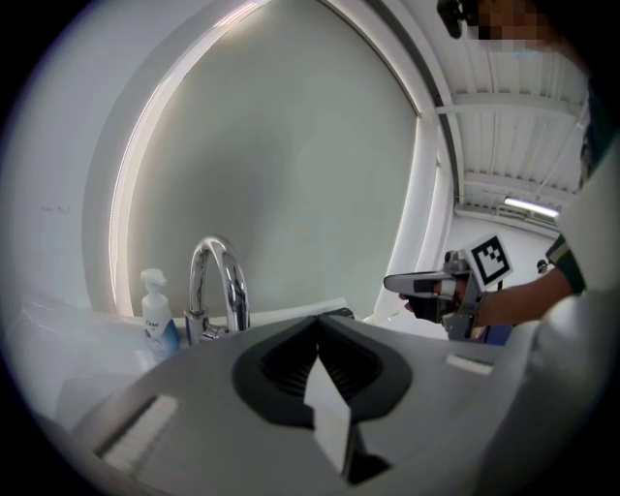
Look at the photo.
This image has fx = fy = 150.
Relative to the camera, the spot at pixel (276, 294) sits at a depth of 0.55 metres.
The camera sees the spot at pixel (202, 195) at a depth of 0.33 metres.
The distance from the camera to the spot at pixel (236, 241) is 0.41 metres.
